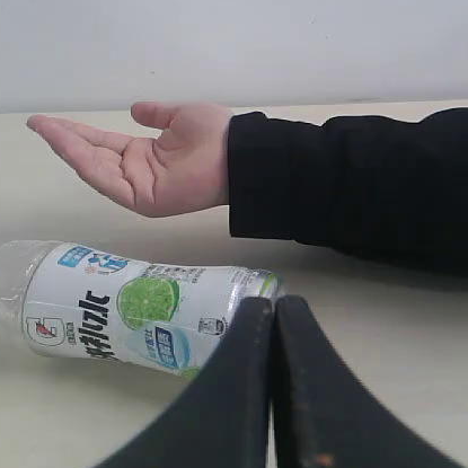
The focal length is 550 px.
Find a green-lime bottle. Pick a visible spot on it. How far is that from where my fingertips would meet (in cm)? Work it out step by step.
Where the fingertips would meet: at (277, 337), depth: about 12.0 cm
Green-lime bottle: at (108, 306), depth: about 30.4 cm
Ahead = object depth - fingertip depth = 30.4 - 12.0 = 18.4 cm
Right of the fingertips: about -9.0 cm
Down from the fingertips: about 3.4 cm
Straight-line distance = sqrt(ahead^2 + right^2 + down^2) = sqrt(18.4^2 + (-9.0)^2 + 3.4^2) = 20.8 cm
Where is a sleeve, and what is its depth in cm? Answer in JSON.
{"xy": [418, 193], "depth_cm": 34.4}
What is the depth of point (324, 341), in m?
0.094
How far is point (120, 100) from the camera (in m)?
0.673
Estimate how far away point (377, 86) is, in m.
0.697
